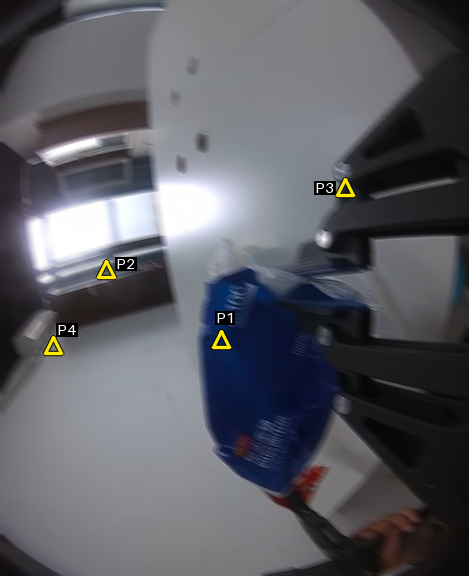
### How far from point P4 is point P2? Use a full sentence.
The actual distance between point P2 and point P4 is close to 1434 mm.

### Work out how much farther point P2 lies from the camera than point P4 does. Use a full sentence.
Relative to the camera, point P2 is deeper than point P4 by 1089 mm.

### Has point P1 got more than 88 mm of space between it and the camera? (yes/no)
Yes.

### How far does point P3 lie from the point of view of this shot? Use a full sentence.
Point P3 lies at roughly 67 mm from the camera.

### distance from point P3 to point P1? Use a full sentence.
The 3D distance between point P3 and point P1 comes to 104 mm.

